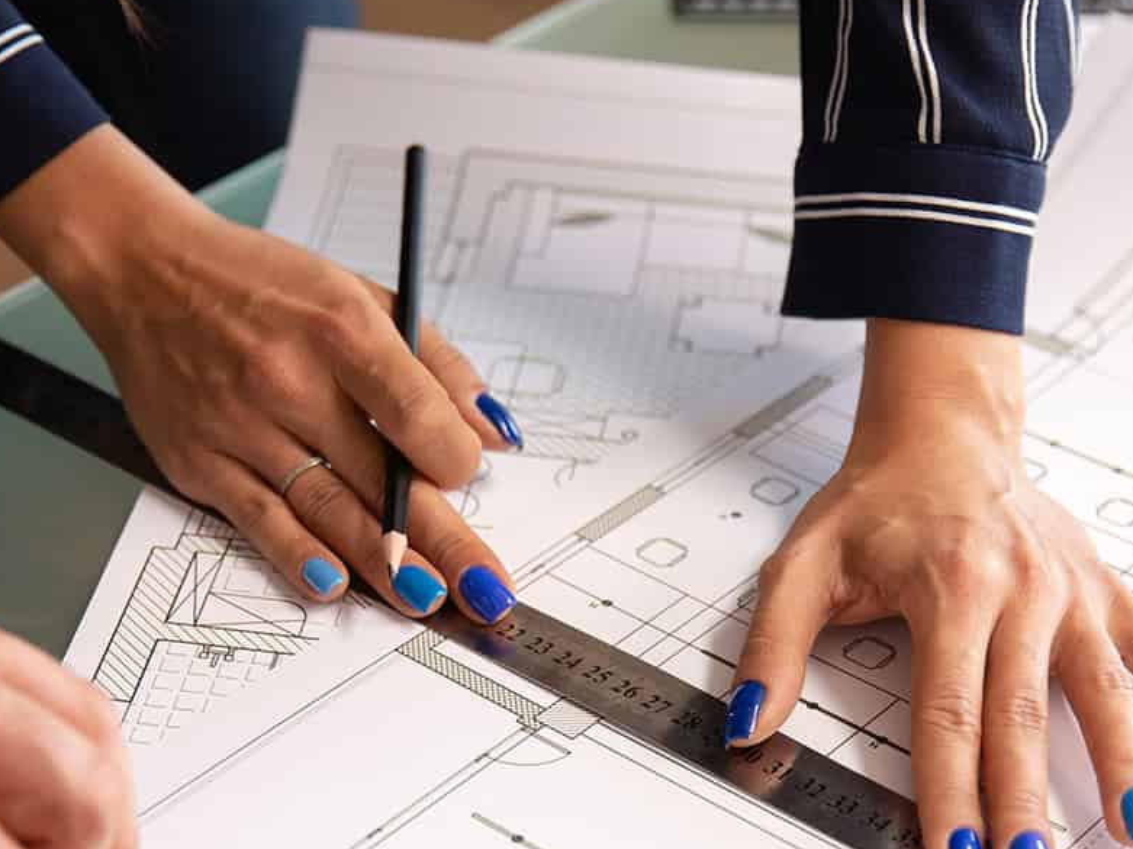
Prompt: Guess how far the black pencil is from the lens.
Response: 85.0 centimetres

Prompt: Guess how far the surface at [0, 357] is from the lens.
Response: 89.5 centimetres

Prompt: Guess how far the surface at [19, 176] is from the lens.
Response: 85.0 centimetres

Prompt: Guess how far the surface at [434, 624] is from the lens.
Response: 79.4 centimetres

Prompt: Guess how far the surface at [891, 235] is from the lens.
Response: 84.0 centimetres

